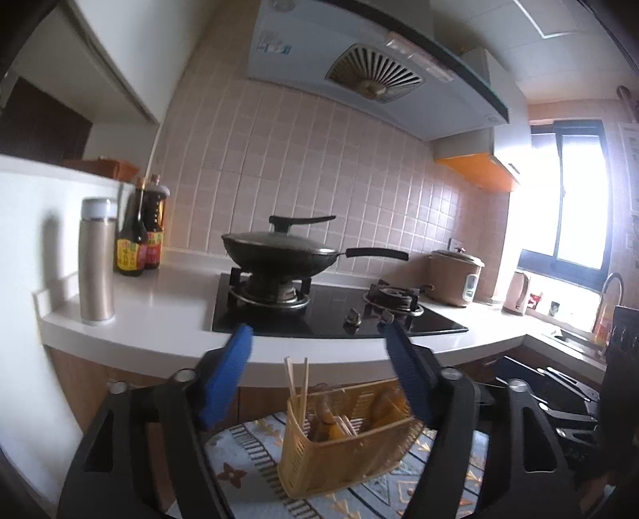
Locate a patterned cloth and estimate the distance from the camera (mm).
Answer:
(248, 459), 251 mm

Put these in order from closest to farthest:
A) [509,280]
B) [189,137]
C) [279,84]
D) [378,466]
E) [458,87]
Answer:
[378,466], [458,87], [189,137], [279,84], [509,280]

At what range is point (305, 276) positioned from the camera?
60.1 centimetres

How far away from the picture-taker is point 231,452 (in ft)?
0.846

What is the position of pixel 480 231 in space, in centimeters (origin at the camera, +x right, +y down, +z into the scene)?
(102.3, -20.8, 130.8)

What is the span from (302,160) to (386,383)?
82.5 cm

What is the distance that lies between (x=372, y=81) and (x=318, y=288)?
2.490 feet

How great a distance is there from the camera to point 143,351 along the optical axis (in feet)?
0.905

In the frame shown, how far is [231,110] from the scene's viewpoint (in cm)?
74.5

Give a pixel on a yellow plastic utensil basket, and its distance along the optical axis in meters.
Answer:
(343, 450), 0.190 meters

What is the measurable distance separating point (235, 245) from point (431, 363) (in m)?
0.515

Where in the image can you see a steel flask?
(95, 259)

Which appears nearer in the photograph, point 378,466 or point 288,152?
point 378,466

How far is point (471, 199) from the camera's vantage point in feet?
4.034

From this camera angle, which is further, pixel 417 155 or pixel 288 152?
pixel 417 155

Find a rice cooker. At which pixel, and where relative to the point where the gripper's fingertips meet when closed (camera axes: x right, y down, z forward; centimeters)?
(455, 279), offset (60.4, 3.2, 83.7)

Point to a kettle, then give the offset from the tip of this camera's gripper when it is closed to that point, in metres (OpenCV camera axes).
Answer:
[516,293], offset (1.097, 0.125, 0.901)

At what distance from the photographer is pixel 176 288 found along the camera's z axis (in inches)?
21.38

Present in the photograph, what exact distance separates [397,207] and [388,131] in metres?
0.361

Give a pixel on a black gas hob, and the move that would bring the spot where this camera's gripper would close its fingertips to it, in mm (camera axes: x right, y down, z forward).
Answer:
(319,315), offset (1, 89, 456)

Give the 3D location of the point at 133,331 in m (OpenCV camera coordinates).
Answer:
(-0.299, 0.109, 0.303)

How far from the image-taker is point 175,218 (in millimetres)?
765

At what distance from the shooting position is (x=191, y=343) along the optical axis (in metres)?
0.335
